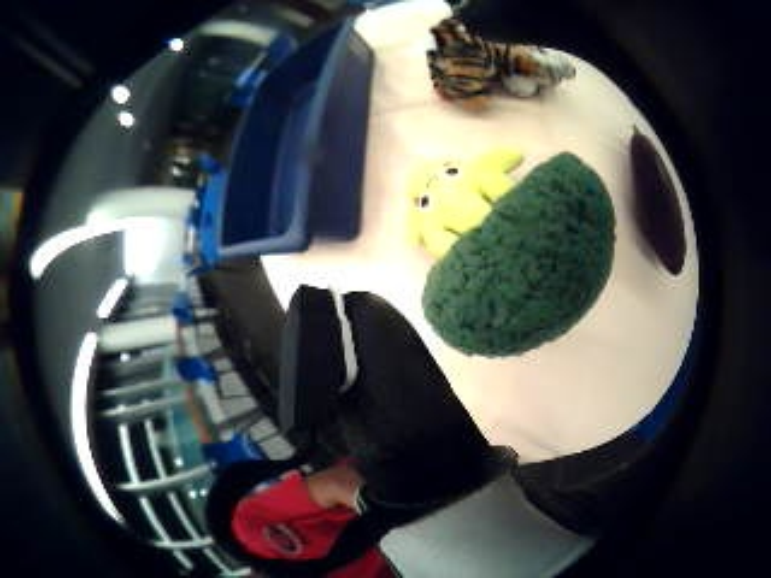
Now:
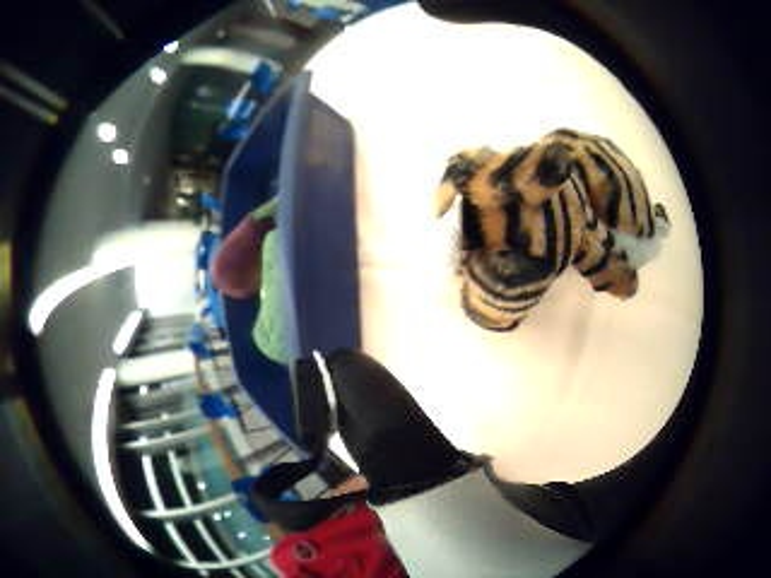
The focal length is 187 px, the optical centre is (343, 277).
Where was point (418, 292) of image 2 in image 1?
[419, 115]
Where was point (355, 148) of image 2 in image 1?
[372, 59]
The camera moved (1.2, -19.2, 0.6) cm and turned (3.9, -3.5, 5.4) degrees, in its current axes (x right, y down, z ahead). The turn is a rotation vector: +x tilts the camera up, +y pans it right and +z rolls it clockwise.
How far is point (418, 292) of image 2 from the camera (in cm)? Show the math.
Same point in image 1: (419, 115)
Lens distortion: too large to triangulate
Depth by eye ≈ 15.8 cm
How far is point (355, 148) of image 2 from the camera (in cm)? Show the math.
Same point in image 1: (372, 59)
Lens distortion: too large to triangulate
Depth by eye ≈ 19.8 cm
